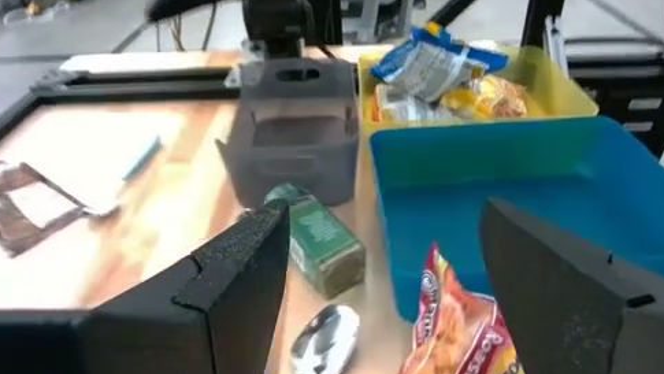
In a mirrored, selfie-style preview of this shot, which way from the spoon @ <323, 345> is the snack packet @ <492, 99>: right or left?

left

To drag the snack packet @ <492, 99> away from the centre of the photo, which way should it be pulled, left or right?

right

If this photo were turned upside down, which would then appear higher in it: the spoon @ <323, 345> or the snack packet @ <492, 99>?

the spoon

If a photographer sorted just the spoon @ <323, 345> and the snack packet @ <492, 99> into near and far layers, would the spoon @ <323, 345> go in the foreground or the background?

the foreground

